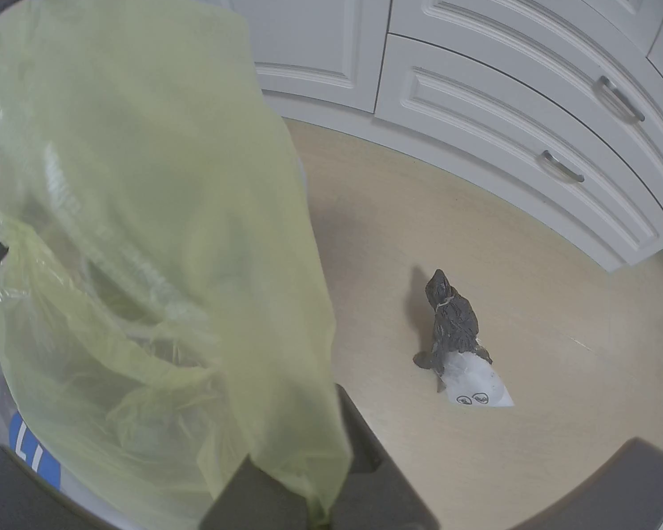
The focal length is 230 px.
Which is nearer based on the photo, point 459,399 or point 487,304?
point 459,399

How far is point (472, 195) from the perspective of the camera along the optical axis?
0.485 m

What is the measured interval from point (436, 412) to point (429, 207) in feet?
1.282

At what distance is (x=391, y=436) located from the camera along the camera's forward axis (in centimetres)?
30.8

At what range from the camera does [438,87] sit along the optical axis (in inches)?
13.31

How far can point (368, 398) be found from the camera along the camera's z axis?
32.9 cm

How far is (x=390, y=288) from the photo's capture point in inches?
15.67

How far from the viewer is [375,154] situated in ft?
1.703

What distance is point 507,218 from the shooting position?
1.534ft

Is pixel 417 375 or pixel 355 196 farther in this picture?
pixel 355 196

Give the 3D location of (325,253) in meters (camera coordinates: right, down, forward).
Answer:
(-0.011, -0.020, 0.416)

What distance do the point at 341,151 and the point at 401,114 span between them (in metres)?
0.162

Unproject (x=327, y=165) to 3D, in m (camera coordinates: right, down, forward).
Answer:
(-0.006, -0.228, 0.500)

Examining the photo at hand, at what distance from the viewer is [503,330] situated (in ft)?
1.226

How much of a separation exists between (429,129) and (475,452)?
62.0cm

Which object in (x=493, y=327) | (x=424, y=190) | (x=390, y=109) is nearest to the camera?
(x=493, y=327)

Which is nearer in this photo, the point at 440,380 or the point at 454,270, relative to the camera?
the point at 440,380

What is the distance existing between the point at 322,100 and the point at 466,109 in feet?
1.036

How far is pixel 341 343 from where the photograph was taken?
0.360m

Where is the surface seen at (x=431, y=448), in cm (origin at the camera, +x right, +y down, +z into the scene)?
(17.1, 30.0, 29.9)

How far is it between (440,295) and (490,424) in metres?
0.270

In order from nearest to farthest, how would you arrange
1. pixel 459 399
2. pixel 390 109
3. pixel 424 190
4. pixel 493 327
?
1. pixel 459 399
2. pixel 493 327
3. pixel 390 109
4. pixel 424 190

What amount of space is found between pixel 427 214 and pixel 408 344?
0.875 feet
